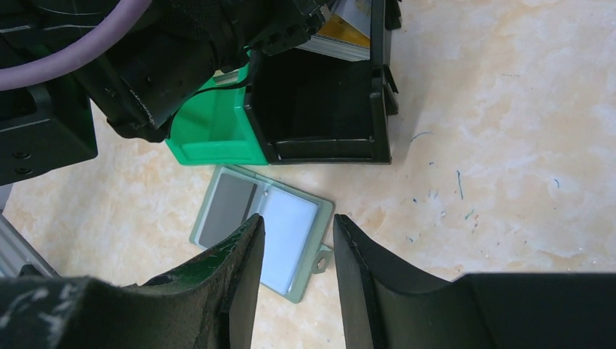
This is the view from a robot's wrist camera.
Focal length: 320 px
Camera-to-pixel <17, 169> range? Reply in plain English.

148 mm or so.

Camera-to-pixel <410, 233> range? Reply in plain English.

272 mm or so.

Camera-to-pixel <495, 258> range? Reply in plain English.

242 mm or so.

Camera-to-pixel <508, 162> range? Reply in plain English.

249 mm or so.

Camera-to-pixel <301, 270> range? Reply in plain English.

310 mm or so.

